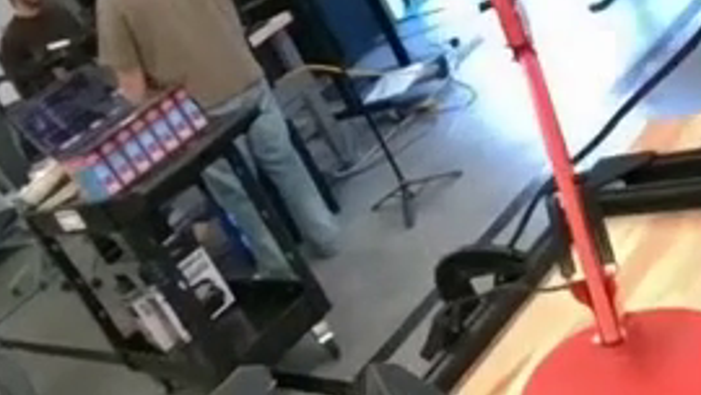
Is distance camera to pixel (388, 66) smaller than 9 m? -> yes
Is distance camera to pixel (89, 94) smaller than 4 m? -> yes
Is distance camera to pixel (68, 94) smaller than 1.1 m? -> no
Is distance camera to pixel (214, 255) smaller than 4.3 m? -> yes
Is distance camera to pixel (375, 266) smaller than 5.3 m? -> yes
Is distance camera to pixel (390, 245) smaller than 1 m? -> no
